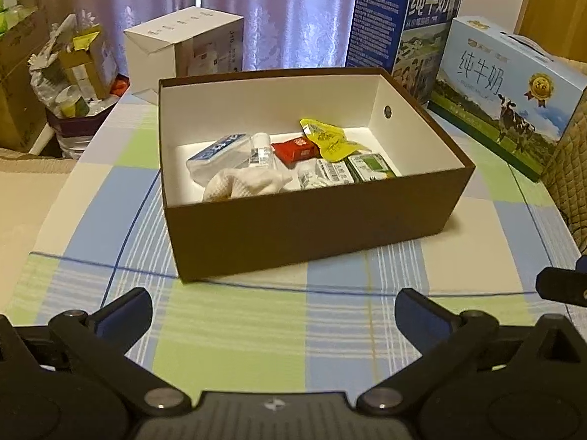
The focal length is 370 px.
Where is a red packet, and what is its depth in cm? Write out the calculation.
Location: (296, 148)
Opposite edges: (277, 156), (316, 146)
Size in the image = sqrt((316 - 277)^2 + (156 - 146)^2) = 40 px
True size: about 6.0 cm
Distance from the camera = focal length * true size / size in the image = 370 * 6.0 / 40 = 55.5 cm
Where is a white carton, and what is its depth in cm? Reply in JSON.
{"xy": [189, 49], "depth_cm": 55.4}
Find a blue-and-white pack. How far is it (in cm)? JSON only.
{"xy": [220, 150], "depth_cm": 49.5}
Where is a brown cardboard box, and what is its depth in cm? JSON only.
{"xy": [323, 229], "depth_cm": 38.3}
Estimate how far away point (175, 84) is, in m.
0.477
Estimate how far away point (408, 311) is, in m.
0.122
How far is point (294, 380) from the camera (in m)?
0.323
